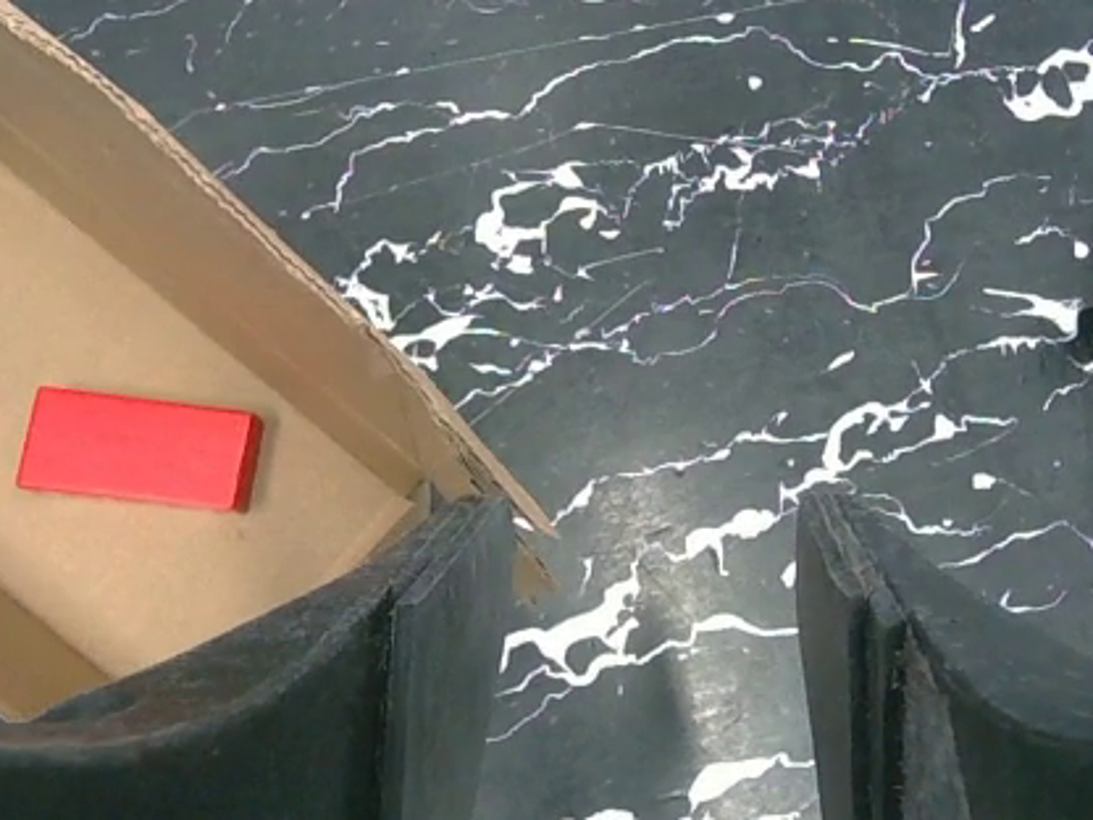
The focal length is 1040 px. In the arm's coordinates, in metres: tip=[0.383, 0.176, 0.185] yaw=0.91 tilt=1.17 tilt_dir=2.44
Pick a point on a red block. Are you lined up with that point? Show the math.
Red block: pixel (90, 442)
Where the gripper would land, going straight down: (606, 614)
Offset right in the picture ≈ -0.144 m
Offset up in the picture ≈ 0.042 m
Picture right, in the arm's axes = (cos(yaw), sin(yaw)) = (cos(0.91), sin(0.91)) = (0.614, 0.790)
Picture up, in the arm's axes = (-sin(yaw), cos(yaw)) = (-0.790, 0.614)
Move = offset right × picture right + offset up × picture up = -0.144 × (0.614, 0.790) + 0.042 × (-0.790, 0.614) = (-0.122, -0.088) m
New position = tip + move = (0.383, 0.176) + (-0.122, -0.088) = (0.261, 0.088) m
Distance to move = √((-0.122)² + (-0.088)²) = 0.150 m
Lined up (within 0.02 m)? 0.150 ≥ 0.02, so no
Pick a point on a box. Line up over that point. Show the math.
Box: pixel (51, 243)
Where the gripper would land, going straight down: (606, 614)
Offset right in the picture ≈ -0.167 m
Offset up in the picture ≈ 0.104 m
Picture right, in the arm's axes = (cos(yaw), sin(yaw)) = (cos(0.91), sin(0.91)) = (0.614, 0.790)
Picture up, in the arm's axes = (-sin(yaw), cos(yaw)) = (-0.790, 0.614)
Move = offset right × picture right + offset up × picture up = -0.167 × (0.614, 0.790) + 0.104 × (-0.790, 0.614) = (-0.185, -0.068) m
New position = tip + move = (0.383, 0.176) + (-0.185, -0.068) = (0.198, 0.108) m
Distance to move = √((-0.185)² + (-0.068)²) = 0.197 m
Lined up to begin with (within 0.02 m)? 0.197 ≥ 0.02, so no
